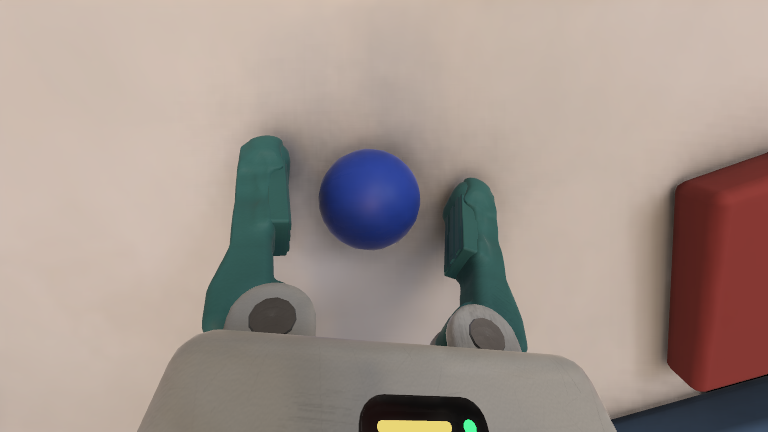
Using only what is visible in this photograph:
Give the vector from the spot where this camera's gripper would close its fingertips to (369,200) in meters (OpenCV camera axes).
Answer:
(0.000, 0.009, -0.028)

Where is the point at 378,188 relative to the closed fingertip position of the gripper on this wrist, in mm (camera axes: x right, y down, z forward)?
(3, 6, -28)

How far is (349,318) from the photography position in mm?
158

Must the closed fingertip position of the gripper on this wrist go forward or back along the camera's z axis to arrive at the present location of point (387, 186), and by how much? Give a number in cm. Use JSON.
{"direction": "back", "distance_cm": 2.7}

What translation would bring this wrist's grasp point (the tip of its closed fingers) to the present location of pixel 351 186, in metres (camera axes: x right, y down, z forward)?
(-0.006, 0.005, -0.027)

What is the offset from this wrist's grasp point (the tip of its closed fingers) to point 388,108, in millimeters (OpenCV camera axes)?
(6, -27, -6)

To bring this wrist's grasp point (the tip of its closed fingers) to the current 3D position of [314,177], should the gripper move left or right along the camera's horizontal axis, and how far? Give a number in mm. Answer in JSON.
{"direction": "left", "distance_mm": 25}

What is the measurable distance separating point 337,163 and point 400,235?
0.033m

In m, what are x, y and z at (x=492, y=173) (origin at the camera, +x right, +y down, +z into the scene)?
(0.047, -0.018, 0.130)

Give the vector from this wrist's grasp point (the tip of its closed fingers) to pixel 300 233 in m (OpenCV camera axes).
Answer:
(-0.034, 0.022, 0.014)

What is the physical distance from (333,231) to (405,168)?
3.3 centimetres

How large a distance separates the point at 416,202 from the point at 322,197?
0.033 meters

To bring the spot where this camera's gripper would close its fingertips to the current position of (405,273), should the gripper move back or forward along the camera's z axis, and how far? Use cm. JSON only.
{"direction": "forward", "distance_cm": 2.6}

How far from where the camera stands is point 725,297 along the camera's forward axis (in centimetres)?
13.8

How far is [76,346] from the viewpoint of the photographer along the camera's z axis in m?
0.155

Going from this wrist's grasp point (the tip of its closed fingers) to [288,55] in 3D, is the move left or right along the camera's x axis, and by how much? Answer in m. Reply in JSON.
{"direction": "left", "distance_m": 0.030}

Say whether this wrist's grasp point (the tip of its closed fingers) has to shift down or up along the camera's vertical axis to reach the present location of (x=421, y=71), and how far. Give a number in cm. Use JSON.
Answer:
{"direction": "up", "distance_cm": 4.0}

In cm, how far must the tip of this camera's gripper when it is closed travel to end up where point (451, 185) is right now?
3.5

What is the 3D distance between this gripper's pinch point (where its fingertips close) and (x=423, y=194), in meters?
0.024

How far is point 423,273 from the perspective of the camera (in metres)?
0.149
